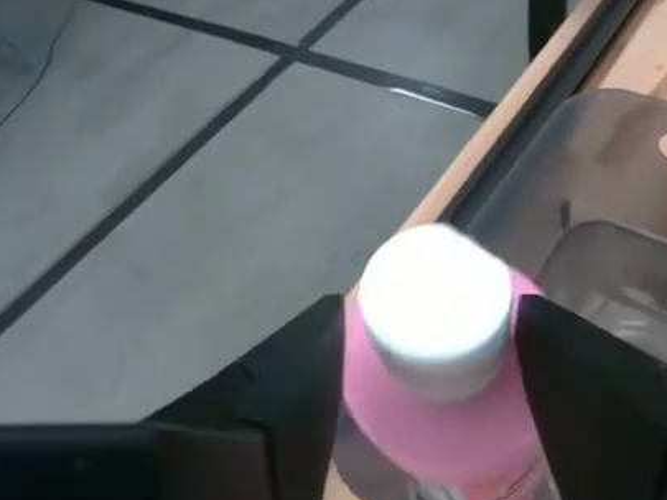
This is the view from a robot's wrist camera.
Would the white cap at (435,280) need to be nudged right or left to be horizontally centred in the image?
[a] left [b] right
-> a
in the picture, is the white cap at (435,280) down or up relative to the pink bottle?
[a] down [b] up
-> b
